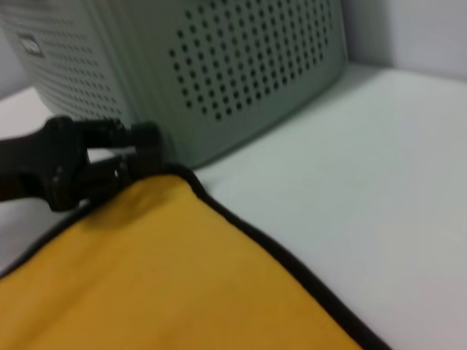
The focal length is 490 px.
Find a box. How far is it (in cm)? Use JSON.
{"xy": [247, 52], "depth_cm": 40.7}
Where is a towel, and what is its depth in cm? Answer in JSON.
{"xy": [148, 282], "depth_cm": 28.8}
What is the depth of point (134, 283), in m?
0.290
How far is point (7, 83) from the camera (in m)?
0.726
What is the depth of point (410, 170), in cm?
34.3
